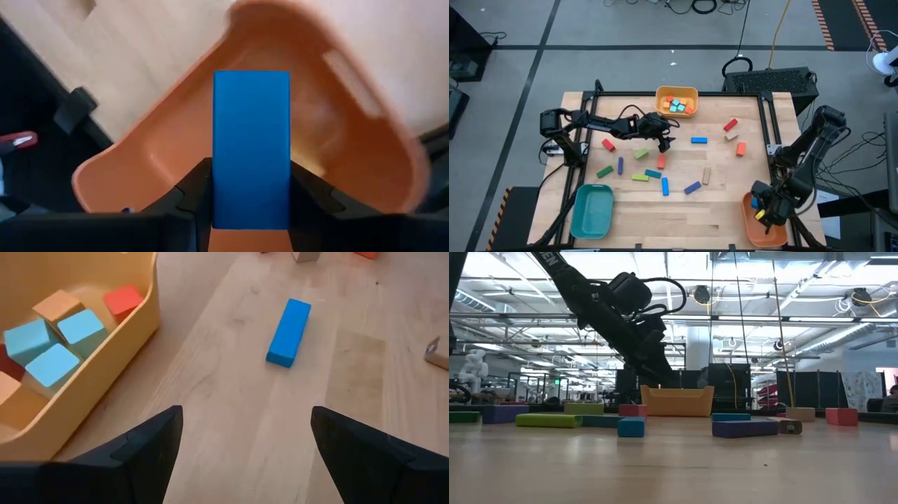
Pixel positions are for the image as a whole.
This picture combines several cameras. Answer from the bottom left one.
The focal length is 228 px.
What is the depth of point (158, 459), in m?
0.08
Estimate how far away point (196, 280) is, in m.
0.27
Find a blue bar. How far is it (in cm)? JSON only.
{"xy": [287, 331], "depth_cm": 21.5}
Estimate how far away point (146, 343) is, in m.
0.22
